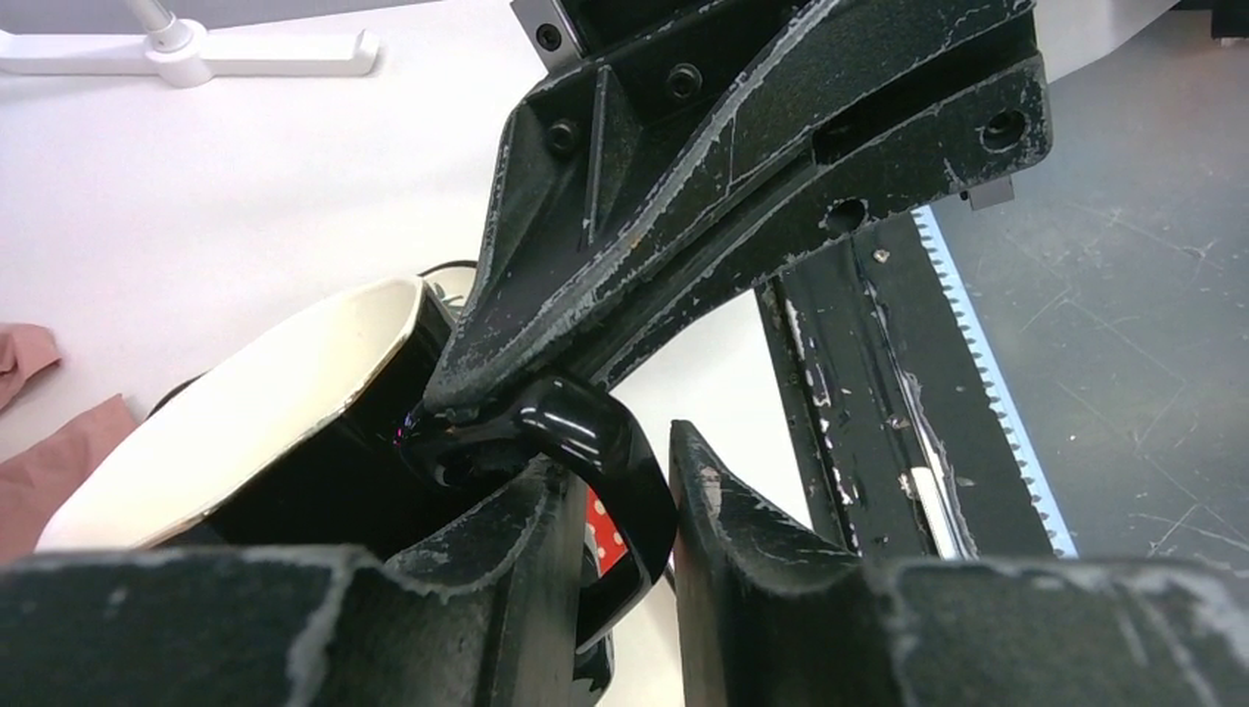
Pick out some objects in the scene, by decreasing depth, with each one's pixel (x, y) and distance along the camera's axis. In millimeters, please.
white plastic stand: [181, 52], 555 mm
brown cloth: [25, 349], 437 mm
brown cloth: [34, 483], 406 mm

